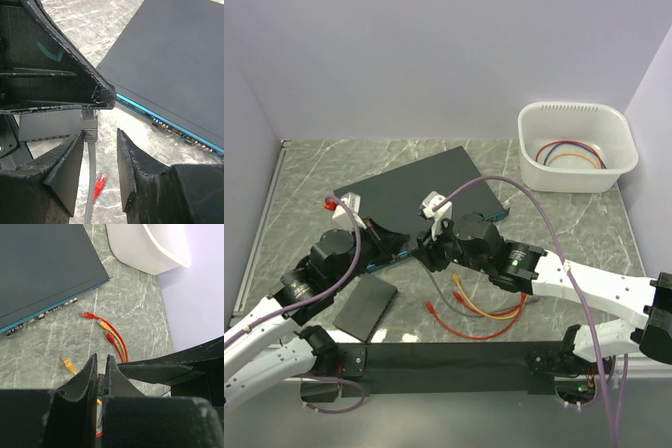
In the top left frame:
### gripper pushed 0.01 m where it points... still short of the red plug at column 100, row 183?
yes

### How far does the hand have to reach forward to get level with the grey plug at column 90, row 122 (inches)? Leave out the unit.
0.2

